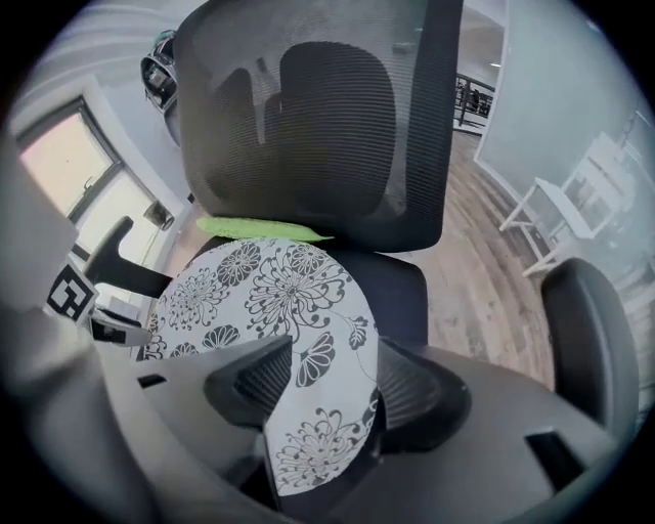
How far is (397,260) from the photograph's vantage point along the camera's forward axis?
0.251m

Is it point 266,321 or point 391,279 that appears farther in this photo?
point 391,279

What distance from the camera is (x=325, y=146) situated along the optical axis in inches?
6.33

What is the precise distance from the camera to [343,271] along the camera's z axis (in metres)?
0.215

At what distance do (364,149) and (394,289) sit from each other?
0.188 metres

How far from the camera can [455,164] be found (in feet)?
3.615

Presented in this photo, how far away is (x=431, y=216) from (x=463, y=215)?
3.312 ft

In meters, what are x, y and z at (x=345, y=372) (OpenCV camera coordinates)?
(0.016, 0.113, 0.141)

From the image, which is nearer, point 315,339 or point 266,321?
point 315,339

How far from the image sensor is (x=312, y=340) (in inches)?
6.70

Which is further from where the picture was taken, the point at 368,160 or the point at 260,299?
the point at 260,299

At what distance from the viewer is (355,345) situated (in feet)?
0.506

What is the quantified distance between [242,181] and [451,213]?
113.6cm

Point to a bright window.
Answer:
[67, 165]

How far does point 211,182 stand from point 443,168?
0.366 m

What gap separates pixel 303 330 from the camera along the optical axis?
180 millimetres

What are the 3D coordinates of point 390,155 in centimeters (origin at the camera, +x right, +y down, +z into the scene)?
(6.7, -12.0, 14.5)

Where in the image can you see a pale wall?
(548, 92)

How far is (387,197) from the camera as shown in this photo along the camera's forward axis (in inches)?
7.09
